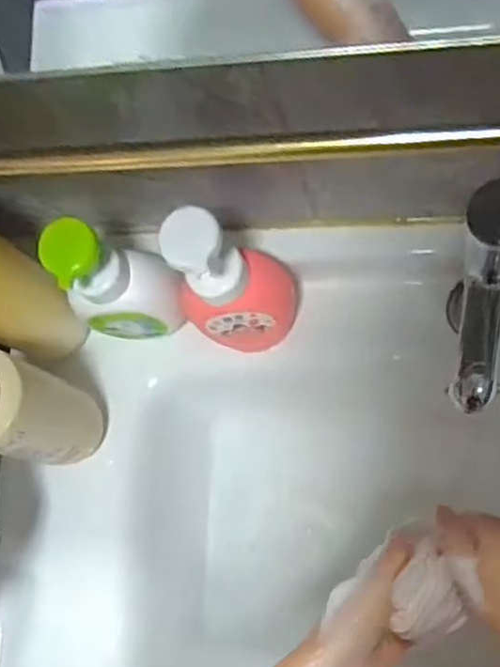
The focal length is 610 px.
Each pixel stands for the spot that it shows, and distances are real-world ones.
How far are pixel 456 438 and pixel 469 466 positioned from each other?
0.03 m

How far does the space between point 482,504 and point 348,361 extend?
0.20m

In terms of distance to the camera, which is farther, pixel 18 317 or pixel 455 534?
pixel 18 317

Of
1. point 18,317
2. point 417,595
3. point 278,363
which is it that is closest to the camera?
point 417,595

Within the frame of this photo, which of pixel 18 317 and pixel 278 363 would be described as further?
pixel 278 363

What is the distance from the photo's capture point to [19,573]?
572 mm

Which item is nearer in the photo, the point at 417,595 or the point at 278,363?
the point at 417,595

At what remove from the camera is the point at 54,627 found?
0.56 meters

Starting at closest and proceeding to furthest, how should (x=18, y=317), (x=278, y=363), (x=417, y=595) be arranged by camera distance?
1. (x=417, y=595)
2. (x=18, y=317)
3. (x=278, y=363)

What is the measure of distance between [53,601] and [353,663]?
0.33m

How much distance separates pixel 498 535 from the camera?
400 mm

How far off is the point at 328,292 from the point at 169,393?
183 mm

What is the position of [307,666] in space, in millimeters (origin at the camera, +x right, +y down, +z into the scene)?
(37, 221, 363)

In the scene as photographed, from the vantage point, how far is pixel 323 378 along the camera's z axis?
0.63m

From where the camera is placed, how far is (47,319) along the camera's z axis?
1.887ft

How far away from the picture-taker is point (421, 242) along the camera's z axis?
0.59 meters

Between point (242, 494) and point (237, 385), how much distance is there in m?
0.12

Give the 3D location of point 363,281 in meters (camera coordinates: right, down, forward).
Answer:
(0.113, -0.044, 0.610)

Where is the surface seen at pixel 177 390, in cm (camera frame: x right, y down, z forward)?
(-6.7, 6.1, 61.5)

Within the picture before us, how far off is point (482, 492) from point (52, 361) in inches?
17.19

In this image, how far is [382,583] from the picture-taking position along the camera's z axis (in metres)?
0.39

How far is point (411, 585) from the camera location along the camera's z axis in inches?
15.51

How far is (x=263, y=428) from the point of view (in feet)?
2.08
